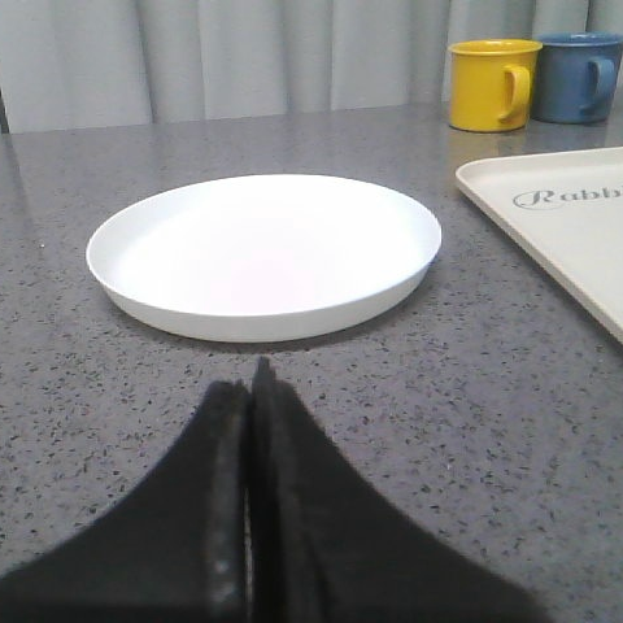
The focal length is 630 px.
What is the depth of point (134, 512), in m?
0.074
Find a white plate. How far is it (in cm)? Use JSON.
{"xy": [256, 258], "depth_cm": 35.3}
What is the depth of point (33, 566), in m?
0.061
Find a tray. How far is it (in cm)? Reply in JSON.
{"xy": [584, 210], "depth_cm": 38.1}
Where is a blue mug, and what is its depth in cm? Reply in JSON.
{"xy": [576, 74], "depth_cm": 55.0}
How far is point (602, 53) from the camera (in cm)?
53.7
